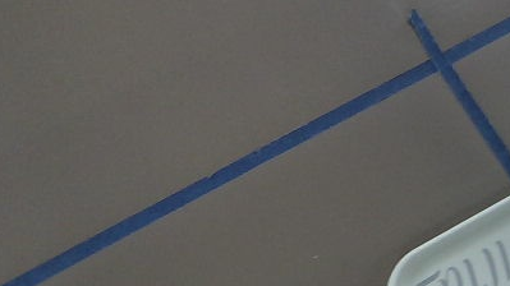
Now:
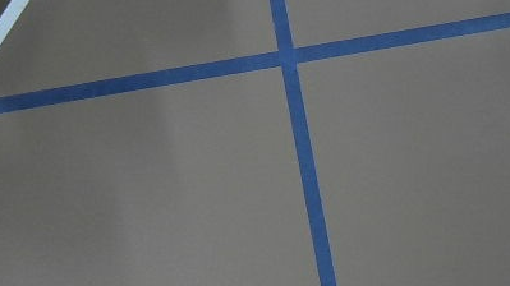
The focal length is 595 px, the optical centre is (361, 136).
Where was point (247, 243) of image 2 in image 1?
out of view
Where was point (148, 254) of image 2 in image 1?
out of view
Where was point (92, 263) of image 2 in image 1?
out of view
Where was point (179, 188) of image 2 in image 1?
out of view
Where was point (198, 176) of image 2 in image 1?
out of view
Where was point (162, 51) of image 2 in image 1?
out of view
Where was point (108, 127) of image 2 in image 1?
out of view
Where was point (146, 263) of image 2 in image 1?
out of view
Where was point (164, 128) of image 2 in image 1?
out of view
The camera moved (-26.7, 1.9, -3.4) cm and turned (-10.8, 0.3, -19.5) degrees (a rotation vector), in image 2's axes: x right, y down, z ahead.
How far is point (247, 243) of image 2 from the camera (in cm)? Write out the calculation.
Same point in image 1: out of view, so can't triangulate
Estimated depth ≈ 36.9 cm
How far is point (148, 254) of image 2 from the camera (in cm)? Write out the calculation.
Same point in image 1: out of view, so can't triangulate
Estimated depth ≈ 36.5 cm
